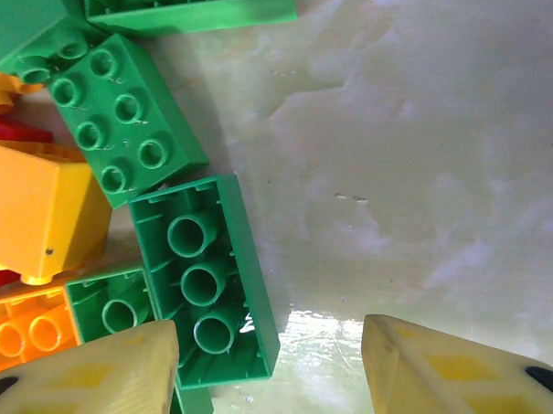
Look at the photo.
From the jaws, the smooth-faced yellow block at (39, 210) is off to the left as seen in the photo.
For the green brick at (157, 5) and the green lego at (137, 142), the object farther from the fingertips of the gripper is the green brick.
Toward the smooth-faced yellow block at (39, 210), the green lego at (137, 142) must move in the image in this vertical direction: down.
